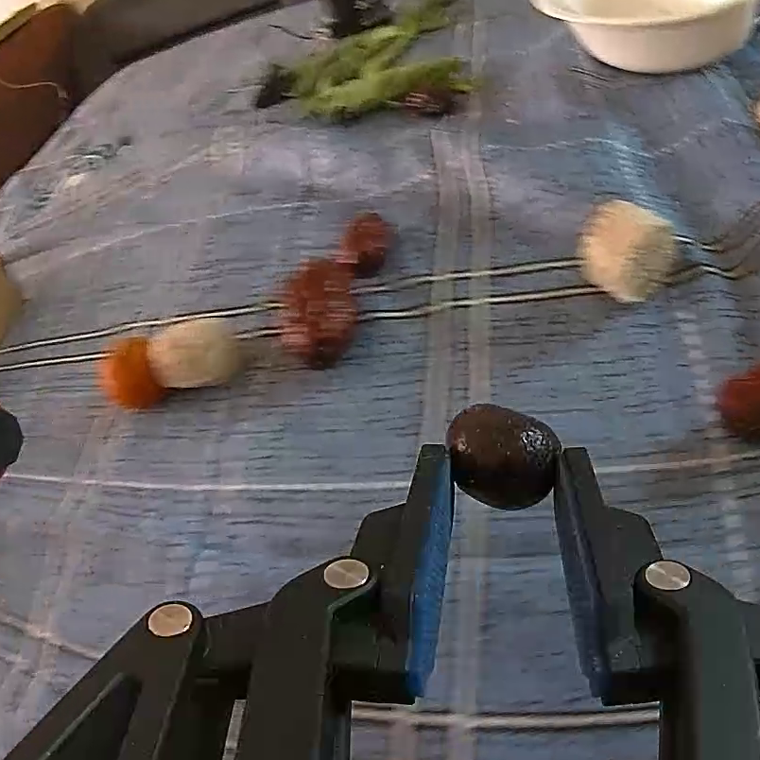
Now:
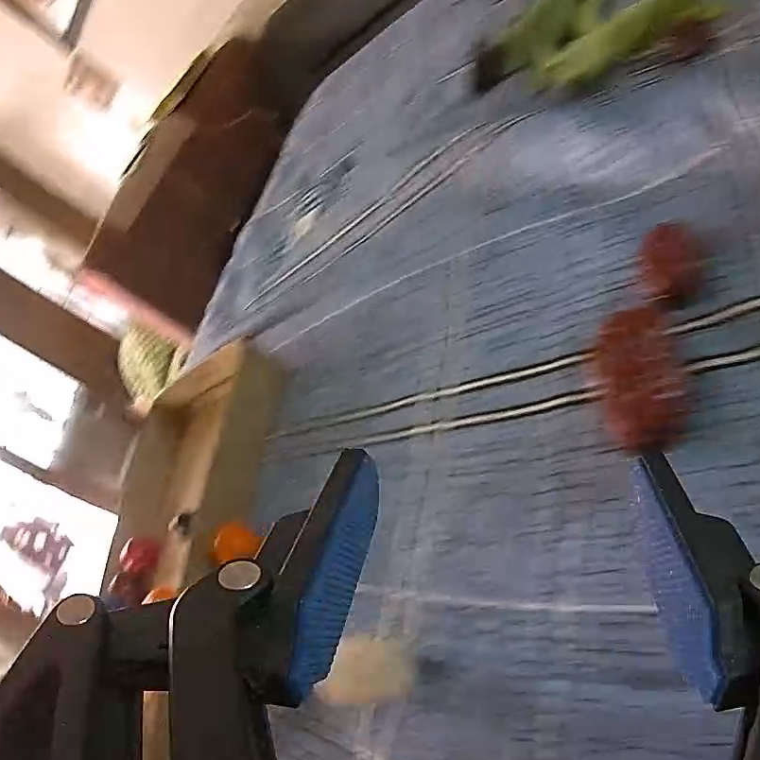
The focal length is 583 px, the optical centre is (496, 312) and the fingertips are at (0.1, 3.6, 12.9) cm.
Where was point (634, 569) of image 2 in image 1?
[288, 456]
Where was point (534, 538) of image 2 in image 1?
[209, 433]
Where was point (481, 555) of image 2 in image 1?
[162, 447]
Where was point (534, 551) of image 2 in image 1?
[207, 443]
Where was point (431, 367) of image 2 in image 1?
[152, 302]
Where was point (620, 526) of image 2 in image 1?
[281, 425]
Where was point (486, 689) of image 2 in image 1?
[149, 559]
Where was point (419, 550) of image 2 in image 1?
[109, 444]
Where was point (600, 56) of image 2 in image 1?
[365, 97]
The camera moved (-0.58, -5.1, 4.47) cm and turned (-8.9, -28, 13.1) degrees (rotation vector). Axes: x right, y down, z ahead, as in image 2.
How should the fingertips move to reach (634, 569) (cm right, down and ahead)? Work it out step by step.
In image 1: (288, 456)
Lens distortion: noticeable, but triangulation still works here
Corrected for the turn = (288, 456) rotated by (8.9, 28, -13.1) degrees = (607, 367)
Shift in y = 367 - 569 = -202 px
Pixels from centre = 367 - 312 = 55 px
Depth = (focal length · move down - pixels from centre · move ahead) / shift = (583 · (-5.1) - 55 · 4.47) / (-202) = (-2973.3 - 245.85) / (-202) = -3219.15 / (-202) = 15.9 cm
Right of the camera ≈ 4.1 cm
Down from the camera ≈ 7.7 cm
From the fingertips = (right, down, depth) - fingertips = (4.1, 7.7, 15.9) - (0.1, 3.6, 12.9) = (4.0, 4.1, 3.0) cm
Between the fingers? no
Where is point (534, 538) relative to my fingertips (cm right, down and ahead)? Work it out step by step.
In image 1: (209, 433)
Lens distortion: noticeable, but triangulation still works here
Corrected for the turn = (209, 433) rotated by (8.9, 28, -13.1) degrees = (535, 357)
Shift in y = 357 - 538 = -181 px
Pixels from centre = 357 - 312 = 45 px
Depth = (focal length · move down - pixels from centre · move ahead) / shift = (583 · (-5.1) - 45 · 4.47) / (-181) = (-2973.3 - 201.15) / (-181) = -3174.45 / (-181) = 17.5 cm
Right of the camera ≈ 1.2 cm
Down from the camera ≈ 7.2 cm
From the fingertips = (right, down, depth) - fingertips = (1.2, 7.2, 17.5) - (0.1, 3.6, 12.9) = (1.1, 3.6, 4.6) cm
Between the fingers? no
